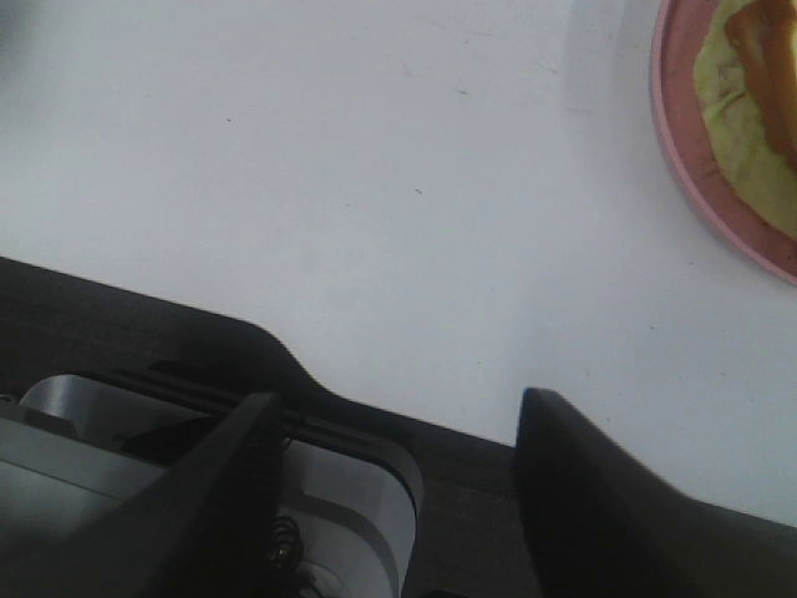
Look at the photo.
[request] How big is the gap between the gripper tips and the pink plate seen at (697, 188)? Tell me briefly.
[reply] Roughly 0.221 m.
